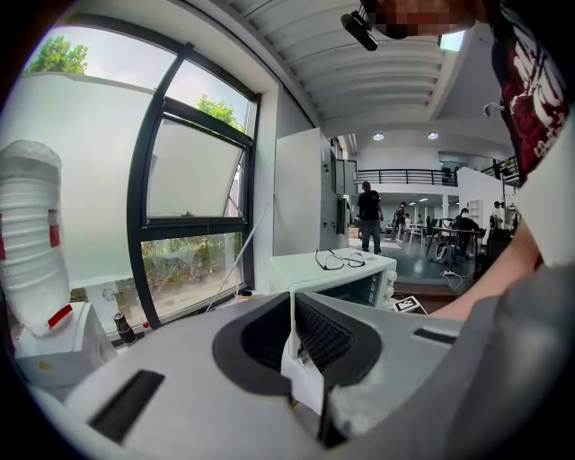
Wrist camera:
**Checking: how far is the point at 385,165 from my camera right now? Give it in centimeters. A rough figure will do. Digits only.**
467

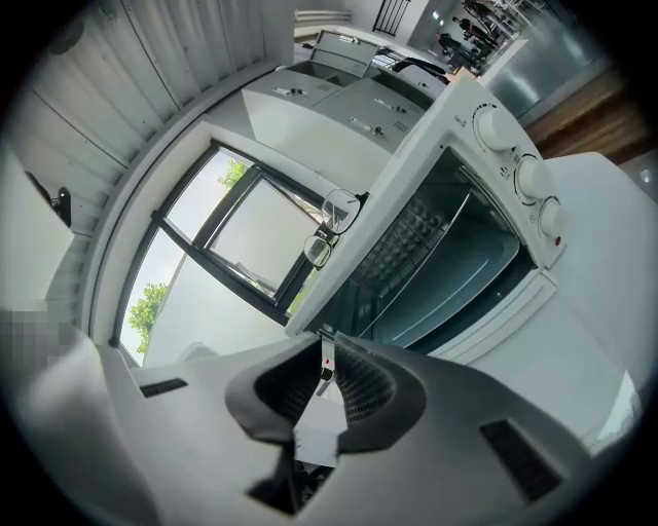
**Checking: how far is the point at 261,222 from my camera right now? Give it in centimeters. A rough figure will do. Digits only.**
128

